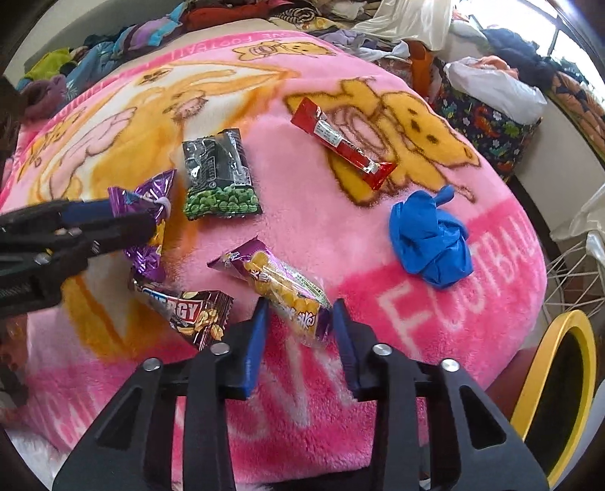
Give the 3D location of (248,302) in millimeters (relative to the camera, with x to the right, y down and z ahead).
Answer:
(-30, 31, 125)

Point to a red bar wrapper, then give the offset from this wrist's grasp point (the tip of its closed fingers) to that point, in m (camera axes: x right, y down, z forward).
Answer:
(340,144), offset (0.030, -0.119, 0.041)

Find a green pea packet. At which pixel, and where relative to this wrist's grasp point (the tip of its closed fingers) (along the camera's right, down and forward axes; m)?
(219, 178), offset (-0.054, -0.082, 0.011)

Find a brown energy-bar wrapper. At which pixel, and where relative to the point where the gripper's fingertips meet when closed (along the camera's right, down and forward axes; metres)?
[189, 310], offset (-0.057, -0.005, -0.025)

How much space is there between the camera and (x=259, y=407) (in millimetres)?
99

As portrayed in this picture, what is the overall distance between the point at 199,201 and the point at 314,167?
0.093 m

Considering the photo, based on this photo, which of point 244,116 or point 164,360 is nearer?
point 164,360

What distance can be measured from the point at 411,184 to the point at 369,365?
16.6cm

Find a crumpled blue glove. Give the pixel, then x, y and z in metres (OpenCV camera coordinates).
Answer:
[427,242], at (0.079, -0.003, 0.129)

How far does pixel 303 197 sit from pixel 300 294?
8.1cm

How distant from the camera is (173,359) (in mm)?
107

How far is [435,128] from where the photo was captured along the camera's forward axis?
0.221 metres

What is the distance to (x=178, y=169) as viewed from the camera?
0.517ft

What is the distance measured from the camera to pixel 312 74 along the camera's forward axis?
0.269 m

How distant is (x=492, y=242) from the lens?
0.522ft

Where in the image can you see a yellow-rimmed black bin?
(567, 332)

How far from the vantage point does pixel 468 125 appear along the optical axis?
70.7cm

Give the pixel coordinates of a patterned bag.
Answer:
(492,125)

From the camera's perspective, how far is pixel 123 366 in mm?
101

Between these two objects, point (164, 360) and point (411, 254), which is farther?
point (411, 254)

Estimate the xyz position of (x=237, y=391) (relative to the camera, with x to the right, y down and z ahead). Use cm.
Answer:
(-2.0, 4.6, 6.2)

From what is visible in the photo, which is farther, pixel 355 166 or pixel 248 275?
pixel 355 166

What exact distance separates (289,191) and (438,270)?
116 millimetres
